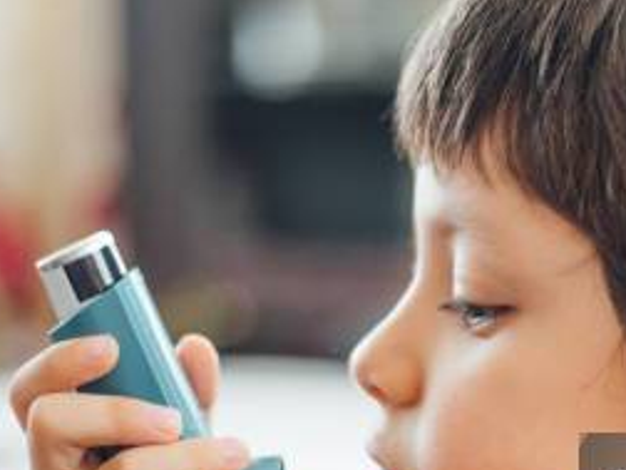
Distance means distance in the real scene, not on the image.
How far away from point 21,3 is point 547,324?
195 cm

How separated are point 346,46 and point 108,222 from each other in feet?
1.36

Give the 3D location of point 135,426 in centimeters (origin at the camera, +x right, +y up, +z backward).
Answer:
(-5, -6, -52)

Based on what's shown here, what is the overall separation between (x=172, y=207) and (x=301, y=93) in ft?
0.73

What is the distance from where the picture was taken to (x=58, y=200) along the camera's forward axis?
7.88 ft

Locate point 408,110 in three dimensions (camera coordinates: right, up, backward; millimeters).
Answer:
(31, 40, -548)

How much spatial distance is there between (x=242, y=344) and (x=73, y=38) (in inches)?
20.7

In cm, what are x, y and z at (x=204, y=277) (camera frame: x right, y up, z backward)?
(-14, -5, -219)

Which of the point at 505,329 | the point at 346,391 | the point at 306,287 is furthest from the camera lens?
the point at 306,287

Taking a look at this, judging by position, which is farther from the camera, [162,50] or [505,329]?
[162,50]

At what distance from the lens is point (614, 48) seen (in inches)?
19.5

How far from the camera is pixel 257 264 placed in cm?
219

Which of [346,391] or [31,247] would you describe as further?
[31,247]

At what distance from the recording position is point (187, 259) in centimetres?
219

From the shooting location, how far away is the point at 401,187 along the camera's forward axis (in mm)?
2158

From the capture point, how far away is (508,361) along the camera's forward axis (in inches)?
20.0

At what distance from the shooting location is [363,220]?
2176mm

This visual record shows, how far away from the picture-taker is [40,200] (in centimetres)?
239

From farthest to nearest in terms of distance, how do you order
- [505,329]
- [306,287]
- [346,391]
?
[306,287], [346,391], [505,329]

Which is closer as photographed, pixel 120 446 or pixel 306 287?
pixel 120 446

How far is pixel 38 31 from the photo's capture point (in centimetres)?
238

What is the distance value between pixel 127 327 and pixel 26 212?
1.84 meters

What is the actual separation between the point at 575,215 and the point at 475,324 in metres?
0.05
